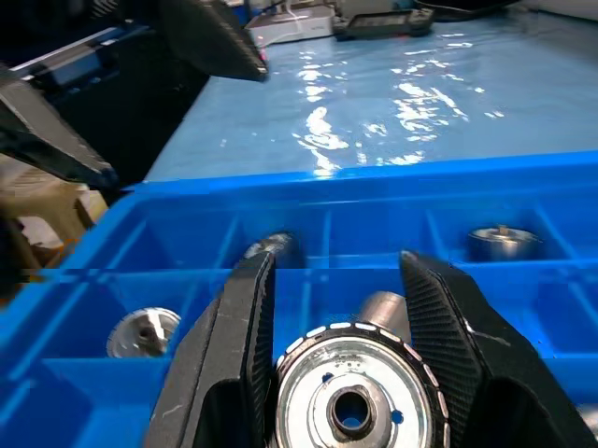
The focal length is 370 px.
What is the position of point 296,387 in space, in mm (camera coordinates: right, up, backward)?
(1, -33, -76)

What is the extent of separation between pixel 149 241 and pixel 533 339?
0.203 meters

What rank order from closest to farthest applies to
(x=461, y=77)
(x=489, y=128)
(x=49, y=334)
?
1. (x=49, y=334)
2. (x=489, y=128)
3. (x=461, y=77)

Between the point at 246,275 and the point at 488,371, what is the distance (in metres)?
0.050

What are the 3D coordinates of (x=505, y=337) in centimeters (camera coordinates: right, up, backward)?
(3.8, -2.0, -6.6)

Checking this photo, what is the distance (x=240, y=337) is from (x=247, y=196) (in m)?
0.140

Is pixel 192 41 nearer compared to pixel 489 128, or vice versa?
pixel 192 41

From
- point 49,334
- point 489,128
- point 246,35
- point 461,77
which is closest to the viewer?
point 246,35

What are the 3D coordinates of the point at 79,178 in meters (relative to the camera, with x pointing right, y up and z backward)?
(-0.062, 0.014, -0.106)

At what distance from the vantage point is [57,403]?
14.7 cm

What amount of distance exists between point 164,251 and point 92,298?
55 mm

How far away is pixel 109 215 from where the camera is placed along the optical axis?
0.206 m

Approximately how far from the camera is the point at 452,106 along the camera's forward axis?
40.4 centimetres

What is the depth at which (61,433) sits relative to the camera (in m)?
0.146

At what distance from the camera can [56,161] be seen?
106mm

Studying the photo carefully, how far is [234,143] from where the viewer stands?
0.406 m

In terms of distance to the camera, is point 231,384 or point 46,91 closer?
point 231,384

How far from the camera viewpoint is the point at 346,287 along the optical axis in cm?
17.1

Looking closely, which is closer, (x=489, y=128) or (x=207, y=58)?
(x=207, y=58)

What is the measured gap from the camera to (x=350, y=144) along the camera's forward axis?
1.194ft

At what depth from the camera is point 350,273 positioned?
0.549ft

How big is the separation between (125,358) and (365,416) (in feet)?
0.359

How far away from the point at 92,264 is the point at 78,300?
2.0 cm
